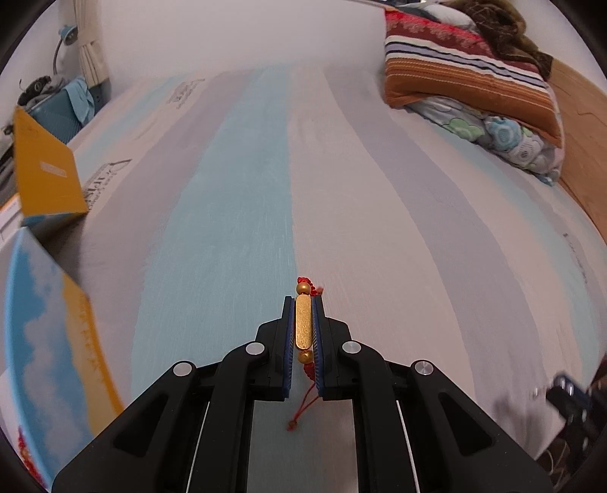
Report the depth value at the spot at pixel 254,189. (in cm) 29.2 centimeters or so.
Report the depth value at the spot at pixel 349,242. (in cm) 23.8 centimeters or so.
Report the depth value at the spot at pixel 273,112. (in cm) 50.0 centimeters or so.
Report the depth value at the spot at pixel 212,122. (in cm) 45.9 centimeters or so.
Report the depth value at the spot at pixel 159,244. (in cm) 22.3 centimeters or so.
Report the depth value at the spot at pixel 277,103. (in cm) 54.1 centimeters or so.
